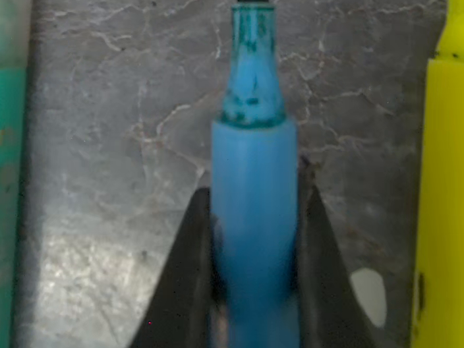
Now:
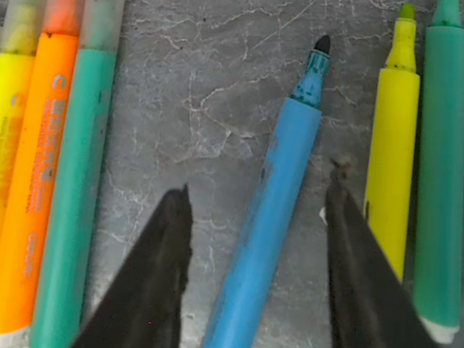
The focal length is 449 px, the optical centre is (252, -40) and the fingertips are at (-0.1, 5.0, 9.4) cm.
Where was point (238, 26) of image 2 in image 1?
[205, 8]
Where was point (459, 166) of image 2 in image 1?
out of view
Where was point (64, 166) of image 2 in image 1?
out of view
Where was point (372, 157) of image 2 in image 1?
[424, 197]
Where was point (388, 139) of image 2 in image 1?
[447, 167]
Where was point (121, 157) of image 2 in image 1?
[47, 216]
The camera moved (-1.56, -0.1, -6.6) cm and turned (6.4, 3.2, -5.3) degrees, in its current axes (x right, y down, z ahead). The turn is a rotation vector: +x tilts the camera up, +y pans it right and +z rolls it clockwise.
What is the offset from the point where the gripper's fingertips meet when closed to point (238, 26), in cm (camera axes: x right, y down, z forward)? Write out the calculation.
In image 1: (205, 8)
Lens distortion: small
Without the rotation = (205, 8) rotated by (-6.4, -3.2, 5.3) degrees = (172, 54)
Shift in x = 172 - 238 = -66 px
Pixels from centre = 172 - 252 = -80 px
Depth = (focal length * move right - pixels from centre * move ahead) / shift = (449 * (-1.56) - (-80) * (-6.6)) / (-66) = (-700.44 - 528) / (-66) = -1228.44 / (-66) = 18.6 cm
Right of the camera ~ -0.5 cm
Down from the camera ~ 2.5 cm
Offset = (right, down, depth) - fingertips = (-0.5, 2.5, 18.6) - (-0.1, 5.0, 9.4) = (-0.4, -2.5, 9.2) cm
If I closed now, would that point be between the fingertips? no
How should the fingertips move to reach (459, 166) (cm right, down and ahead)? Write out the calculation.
In image 1: out of view, so can't triangulate
Depth ~ 16.0 cm
Right of the camera ~ 7.4 cm
Down from the camera ~ 6.9 cm
Offset = (right, down, depth) - fingertips = (7.4, 6.9, 16.0) - (-0.1, 5.0, 9.4) = (7.5, 1.9, 6.6) cm
If I closed now, would that point be between the fingertips? no
